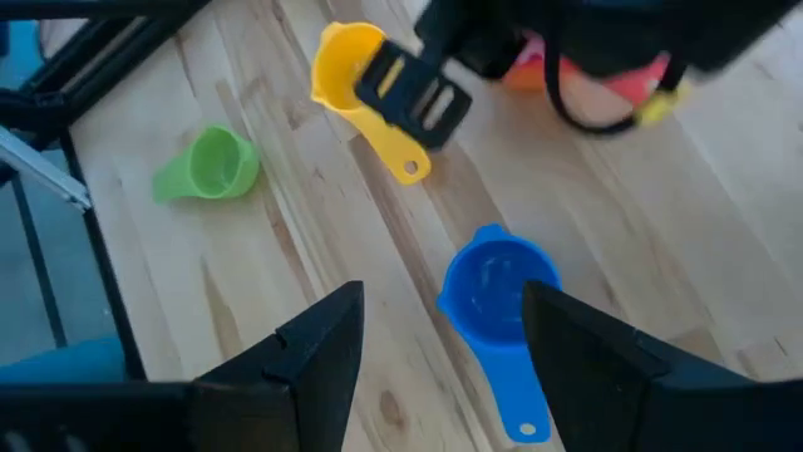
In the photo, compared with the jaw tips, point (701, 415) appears lower.
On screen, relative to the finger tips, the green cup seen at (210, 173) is higher.
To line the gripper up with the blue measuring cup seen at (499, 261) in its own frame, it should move 5.6 cm to the right and 7.5 cm down.
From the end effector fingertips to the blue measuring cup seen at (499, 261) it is 20.3 cm.
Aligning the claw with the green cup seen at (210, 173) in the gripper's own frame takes 20.4 cm to the left and 3.3 cm down.
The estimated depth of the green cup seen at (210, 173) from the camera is 39.2 cm.
